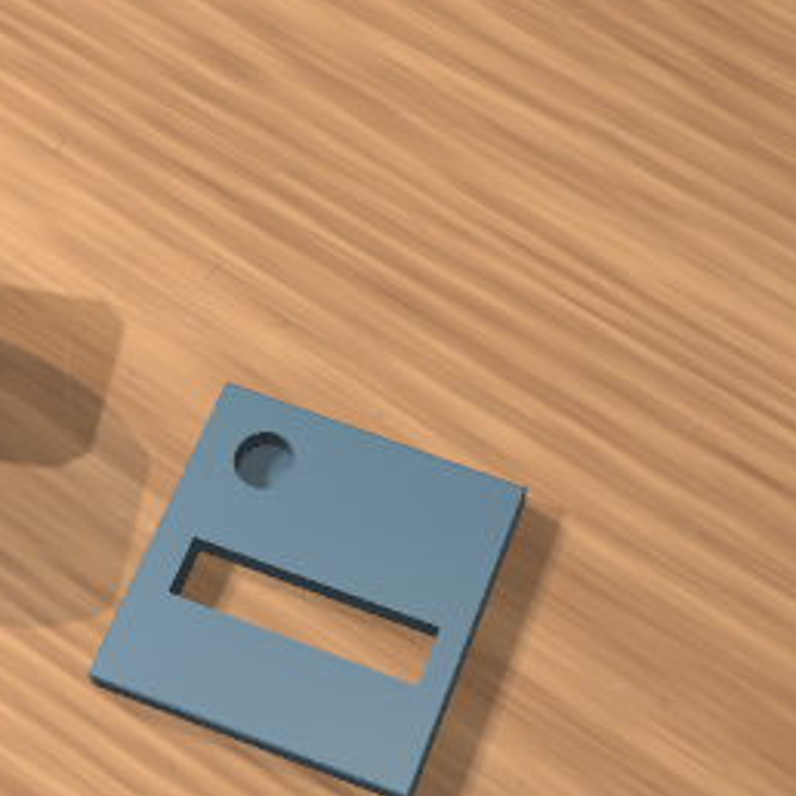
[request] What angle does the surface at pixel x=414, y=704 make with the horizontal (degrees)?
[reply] roughly 0°
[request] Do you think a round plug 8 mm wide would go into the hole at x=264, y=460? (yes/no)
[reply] yes
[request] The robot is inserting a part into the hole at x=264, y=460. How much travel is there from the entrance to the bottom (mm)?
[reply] roughly 8 mm
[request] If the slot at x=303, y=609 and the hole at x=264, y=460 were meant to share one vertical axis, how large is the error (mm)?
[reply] roughly 33 mm
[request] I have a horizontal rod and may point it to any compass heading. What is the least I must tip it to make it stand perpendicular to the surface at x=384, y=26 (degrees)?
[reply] roughly 90°
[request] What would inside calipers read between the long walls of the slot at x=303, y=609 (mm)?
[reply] roughly 13 mm
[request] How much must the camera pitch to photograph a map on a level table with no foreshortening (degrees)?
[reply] roughly 23°
